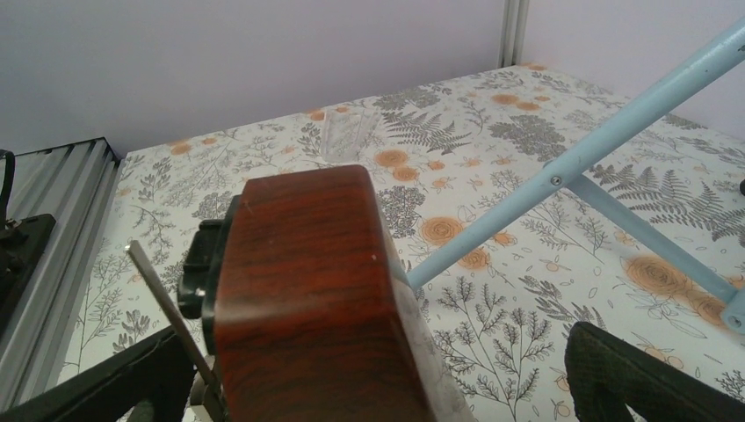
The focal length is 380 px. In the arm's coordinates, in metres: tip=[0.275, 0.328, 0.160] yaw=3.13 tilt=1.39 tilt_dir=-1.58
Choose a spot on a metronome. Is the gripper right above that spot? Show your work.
Metronome: at (307, 290)
Where the gripper would land: (381, 348)
Offset right in the picture ≈ -0.008 m
Offset up in the picture ≈ -0.021 m (measured in the arm's xy plane; from this camera angle, the point appears above the landing spot)
Picture right, in the arm's axes = (cos(yaw), sin(yaw)) = (cos(3.13), sin(3.13)) = (-1.000, 0.012)
Picture up, in the arm's axes = (-sin(yaw), cos(yaw)) = (-0.012, -1.000)
Move = offset right · picture right + offset up · picture up = -0.008 · (-1.000, 0.012) + (-0.021) · (-0.012, -1.000) = (0.008, 0.021) m
Target = tip + move = (0.275, 0.328) + (0.008, 0.021) = (0.283, 0.349) m
Distance to move = √(0.008² + 0.021²) = 0.022 m
Lined up (within 0.02 m)? 0.022 ≥ 0.02, so no
